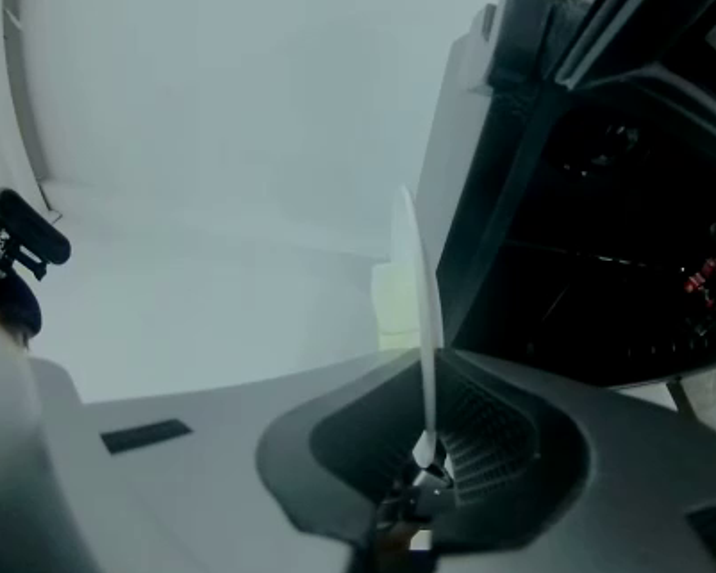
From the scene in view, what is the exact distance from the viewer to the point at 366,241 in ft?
2.598

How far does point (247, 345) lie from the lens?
769 millimetres

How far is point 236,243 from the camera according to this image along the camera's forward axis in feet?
2.982

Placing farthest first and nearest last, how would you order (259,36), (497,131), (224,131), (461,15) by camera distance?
(224,131) → (259,36) → (461,15) → (497,131)

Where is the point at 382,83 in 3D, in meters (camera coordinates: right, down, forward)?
(0.029, -0.426, 0.473)

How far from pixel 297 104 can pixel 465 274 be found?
1.970ft

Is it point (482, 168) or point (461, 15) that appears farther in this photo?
point (461, 15)

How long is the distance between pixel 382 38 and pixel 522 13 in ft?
1.829

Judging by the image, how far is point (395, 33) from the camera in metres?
0.391

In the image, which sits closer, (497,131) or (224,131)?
(497,131)

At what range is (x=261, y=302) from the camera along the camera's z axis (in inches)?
33.82

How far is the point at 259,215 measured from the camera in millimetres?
805

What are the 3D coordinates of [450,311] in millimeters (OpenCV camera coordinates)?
(66, 20, 192)

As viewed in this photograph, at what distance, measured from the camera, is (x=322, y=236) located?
81.1cm

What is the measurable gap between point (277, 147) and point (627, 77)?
2.397 feet

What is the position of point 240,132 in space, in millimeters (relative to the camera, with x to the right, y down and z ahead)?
(-325, -371, 633)

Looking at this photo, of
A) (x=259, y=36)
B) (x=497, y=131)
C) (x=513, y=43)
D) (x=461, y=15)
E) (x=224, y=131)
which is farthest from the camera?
(x=224, y=131)

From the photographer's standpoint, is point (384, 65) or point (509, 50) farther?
point (384, 65)

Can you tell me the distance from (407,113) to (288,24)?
33.4 cm

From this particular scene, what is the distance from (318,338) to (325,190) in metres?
0.403

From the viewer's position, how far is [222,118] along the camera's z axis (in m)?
0.614

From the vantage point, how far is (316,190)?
705 millimetres

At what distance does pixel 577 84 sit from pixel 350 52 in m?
0.595
